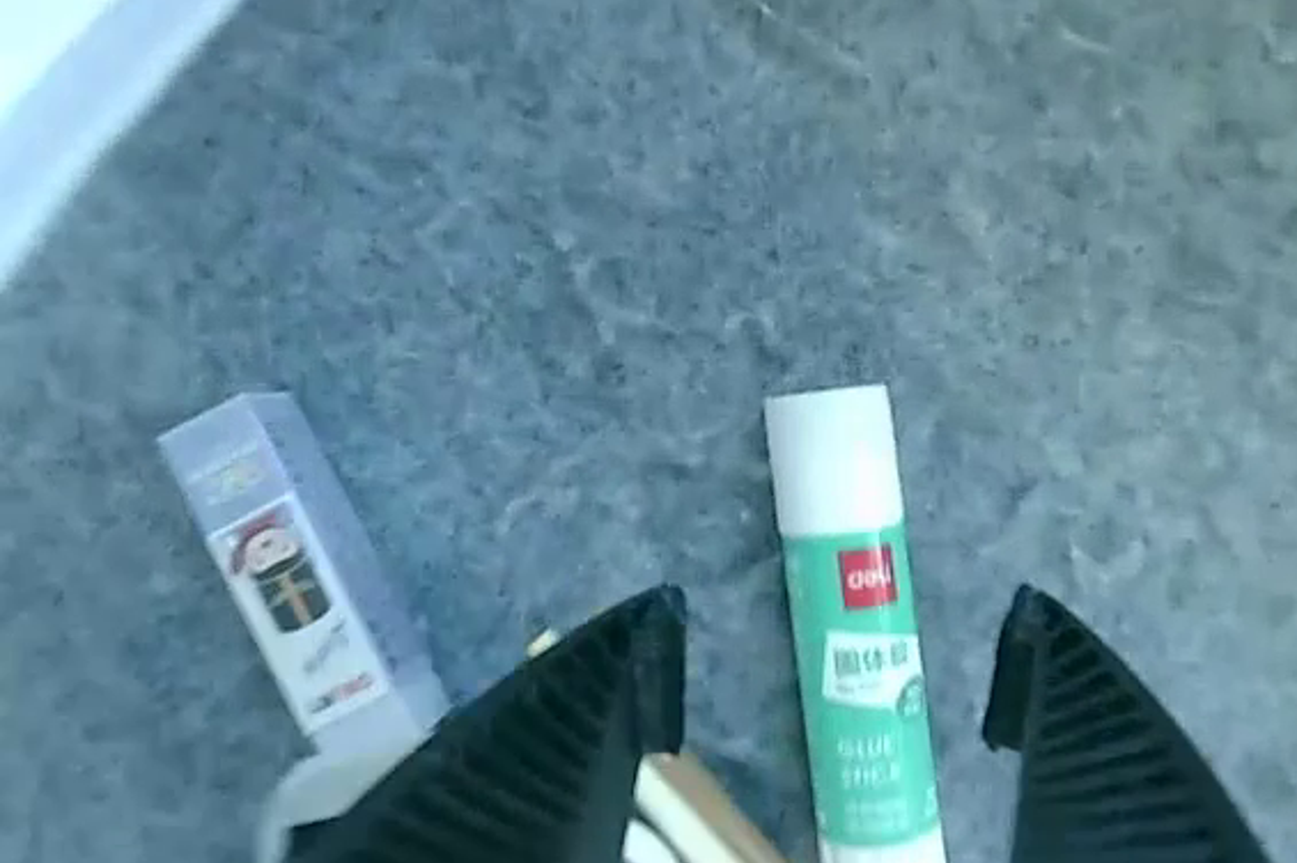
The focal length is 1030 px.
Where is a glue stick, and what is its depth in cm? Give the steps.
Position in the image: (855, 652)
Endpoints: (797, 668), (918, 652)
Size in pixels = sqrt((918 - 797)^2 + (668 - 652)^2) = 122 px
True size: about 1.9 cm
Depth = focal length * true size / size in pixels = 1030 * 1.9 / 122 = 16.0 cm
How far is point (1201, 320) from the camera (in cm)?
17.4
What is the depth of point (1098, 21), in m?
0.175
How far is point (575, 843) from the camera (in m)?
0.091
